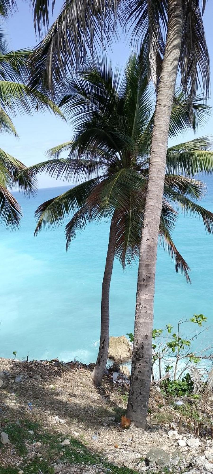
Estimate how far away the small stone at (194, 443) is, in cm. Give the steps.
Endpoints: (186, 443), (201, 443)
Actual size ≈ 21.5 cm
Apparent size = 201 - 186 = 15 px
Focal length ≈ 370 px
Distance from the camera = focal length · actual size / apparent size = 370 · 21.5 / 15 = 530.3 cm
